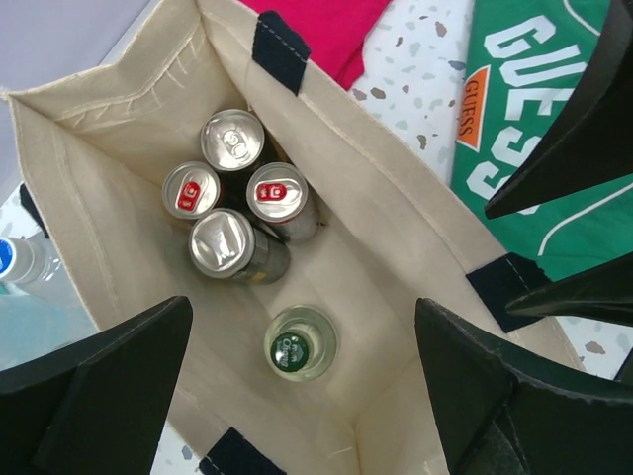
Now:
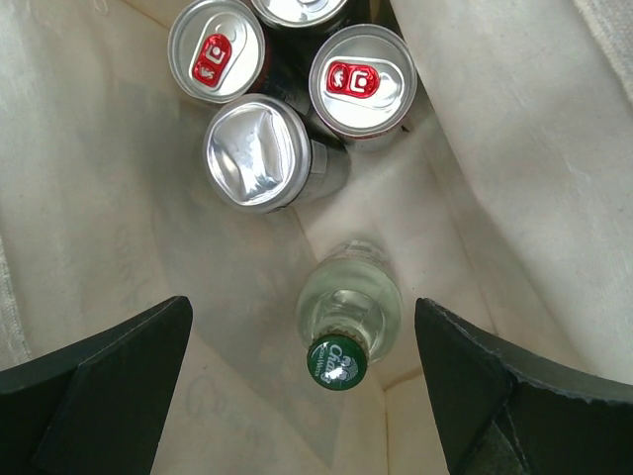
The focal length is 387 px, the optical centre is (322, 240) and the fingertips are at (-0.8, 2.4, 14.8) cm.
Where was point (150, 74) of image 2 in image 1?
[153, 207]
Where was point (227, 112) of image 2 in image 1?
[201, 221]
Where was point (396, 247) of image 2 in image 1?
[336, 307]
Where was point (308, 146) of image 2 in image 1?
[252, 231]
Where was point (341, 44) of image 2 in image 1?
[262, 175]
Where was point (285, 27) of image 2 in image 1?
[229, 171]
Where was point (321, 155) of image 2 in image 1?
[263, 239]
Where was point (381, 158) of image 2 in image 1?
[311, 247]
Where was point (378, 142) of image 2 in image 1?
[305, 235]
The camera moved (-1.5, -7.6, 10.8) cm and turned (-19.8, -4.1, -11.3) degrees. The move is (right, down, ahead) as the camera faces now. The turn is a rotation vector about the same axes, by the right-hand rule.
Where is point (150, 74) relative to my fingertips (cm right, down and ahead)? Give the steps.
In image 1: (153, 207)
Lens distortion: small
Without the rotation = (153, 207) rotated by (19.8, 4.1, 11.3) degrees = (193, 32)
Shift in x = 193 − 150 = 43 px
Pixels from centre = 193 − 322 = -129 px
Depth = (focal length × move right − pixels from centre × move ahead) / shift = (387 × (-1.5) − (-129) × 10.8) / 43 = (-580.5 − (-1393.2)) / 43 = 812.7 / 43 = 18.9 cm
Right of the camera ≈ -8.5 cm
Down from the camera ≈ -8.2 cm
From the fingertips = (right, down, depth) − fingertips = (-8.5, -8.2, 18.9) − (-0.8, 2.4, 14.8) = (-7.7, -10.6, 4.1) cm
Between the fingers? no
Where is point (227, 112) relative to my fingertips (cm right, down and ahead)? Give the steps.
In image 1: (201, 221)
Lens distortion: small
Without the rotation = (201, 221) rotated by (19.8, 4.1, 11.3) degrees = (242, 58)
Shift in y = 58 − 112 = -54 px
Pixels from centre = 58 − 240 = -182 px
Depth = (focal length × move down − pixels from centre × move ahead) / shift = (387 × (-7.6) − (-182) × 10.8) / (-54) = (-2941.2 − (-1965.6)) / (-54) = -975.6 / (-54) = 18.1 cm
Right of the camera = (x − centre x) × depth / focal length = (227 − 322) × 18.1 / 387 = -4.4 cm
Down from the camera = (y − centre y) × depth / focal length = (112 − 240) × 18.1 / 387 = -6.0 cm
From the fingertips = (right, down, depth) − fingertips = (-4.4, -6.0, 18.1) − (-0.8, 2.4, 14.8) = (-3.6, -8.4, 3.3) cm
Between the fingers? no
